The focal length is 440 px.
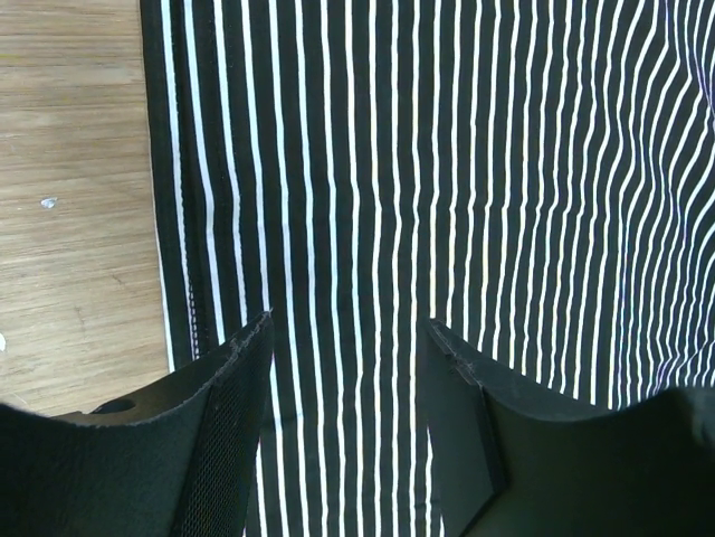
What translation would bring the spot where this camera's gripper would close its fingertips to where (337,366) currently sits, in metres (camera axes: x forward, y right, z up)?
(0.049, -0.006, -0.025)

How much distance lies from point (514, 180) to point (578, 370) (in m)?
0.123

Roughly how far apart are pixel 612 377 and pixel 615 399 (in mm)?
16

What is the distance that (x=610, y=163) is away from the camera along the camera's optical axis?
0.750 feet

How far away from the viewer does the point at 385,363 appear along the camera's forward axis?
0.207 m

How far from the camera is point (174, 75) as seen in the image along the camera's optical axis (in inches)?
5.96

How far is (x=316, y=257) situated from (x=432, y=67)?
0.094 m

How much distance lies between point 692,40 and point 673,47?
0.014 m

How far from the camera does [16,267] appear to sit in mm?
148

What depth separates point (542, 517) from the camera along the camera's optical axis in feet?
0.201

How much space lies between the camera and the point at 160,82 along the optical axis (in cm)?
15.0

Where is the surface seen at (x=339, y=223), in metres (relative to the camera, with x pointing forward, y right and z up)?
(0.184, -0.008, 0.020)

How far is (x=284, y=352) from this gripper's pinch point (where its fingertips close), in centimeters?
5.2

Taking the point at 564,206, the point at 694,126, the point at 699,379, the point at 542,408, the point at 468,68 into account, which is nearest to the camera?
the point at 542,408

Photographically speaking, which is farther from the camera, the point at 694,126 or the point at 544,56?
the point at 694,126

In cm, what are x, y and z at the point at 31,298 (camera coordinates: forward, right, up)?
(15.1, -11.4, -0.9)

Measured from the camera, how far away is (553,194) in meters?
0.218

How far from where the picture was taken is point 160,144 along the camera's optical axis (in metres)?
0.155

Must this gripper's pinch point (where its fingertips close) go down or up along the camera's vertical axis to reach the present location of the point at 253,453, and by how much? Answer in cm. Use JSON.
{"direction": "down", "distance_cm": 3.0}

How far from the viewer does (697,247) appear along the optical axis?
0.268 m

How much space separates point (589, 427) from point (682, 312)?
11.61 inches

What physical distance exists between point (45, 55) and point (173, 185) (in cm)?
5.4

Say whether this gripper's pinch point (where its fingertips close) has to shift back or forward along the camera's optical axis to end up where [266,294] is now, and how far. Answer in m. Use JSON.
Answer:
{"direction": "forward", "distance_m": 0.031}

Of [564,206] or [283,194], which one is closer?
[283,194]

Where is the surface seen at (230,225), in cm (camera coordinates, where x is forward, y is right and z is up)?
(16.9, -4.9, 1.8)

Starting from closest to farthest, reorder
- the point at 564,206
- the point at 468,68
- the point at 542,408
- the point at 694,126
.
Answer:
the point at 542,408, the point at 468,68, the point at 564,206, the point at 694,126

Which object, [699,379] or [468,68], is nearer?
[468,68]
